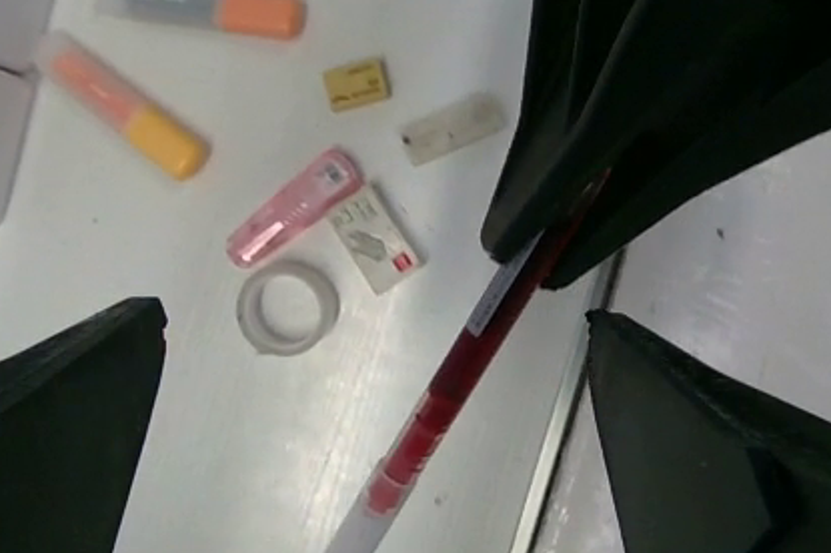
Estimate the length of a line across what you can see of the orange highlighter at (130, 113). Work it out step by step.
Real size: about 11.9 cm
Endpoints: (41, 42), (199, 168)
Apparent size = sqrt((199 - 41)^2 + (168 - 42)^2) = 202 px
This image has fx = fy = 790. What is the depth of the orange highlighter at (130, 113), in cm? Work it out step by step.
Distance = focal length * real size / apparent size = 790 * 11.9 / 202 = 46.5 cm
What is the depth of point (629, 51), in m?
0.130
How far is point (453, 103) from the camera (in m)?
0.436
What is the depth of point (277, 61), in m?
0.444
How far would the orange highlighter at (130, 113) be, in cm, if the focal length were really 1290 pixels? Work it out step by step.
Distance = focal length * real size / apparent size = 1290 * 11.9 / 202 = 76.0 cm
